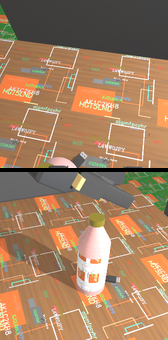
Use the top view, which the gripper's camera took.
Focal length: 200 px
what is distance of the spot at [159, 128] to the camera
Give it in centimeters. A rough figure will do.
43 cm

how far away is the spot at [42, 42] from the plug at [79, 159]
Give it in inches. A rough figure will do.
26 in

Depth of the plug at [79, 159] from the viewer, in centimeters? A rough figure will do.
40 cm

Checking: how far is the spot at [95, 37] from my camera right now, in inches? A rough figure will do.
32 in

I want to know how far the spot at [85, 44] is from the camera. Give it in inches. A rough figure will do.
34 in

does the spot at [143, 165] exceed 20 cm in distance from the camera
yes

